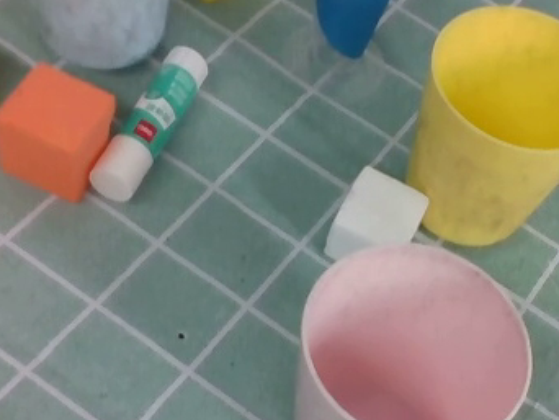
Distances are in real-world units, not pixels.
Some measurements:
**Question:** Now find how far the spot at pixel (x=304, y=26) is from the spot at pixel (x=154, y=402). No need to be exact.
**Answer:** 229 millimetres.

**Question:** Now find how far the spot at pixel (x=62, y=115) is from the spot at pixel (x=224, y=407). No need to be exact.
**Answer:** 141 millimetres.

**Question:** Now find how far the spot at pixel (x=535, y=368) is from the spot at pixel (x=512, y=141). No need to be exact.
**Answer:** 110 millimetres.

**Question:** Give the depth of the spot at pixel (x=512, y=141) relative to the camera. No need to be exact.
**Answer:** 471 millimetres.

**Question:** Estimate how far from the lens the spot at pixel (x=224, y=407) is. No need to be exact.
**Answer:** 401 millimetres.

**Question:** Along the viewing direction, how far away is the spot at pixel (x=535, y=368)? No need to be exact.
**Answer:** 436 millimetres.

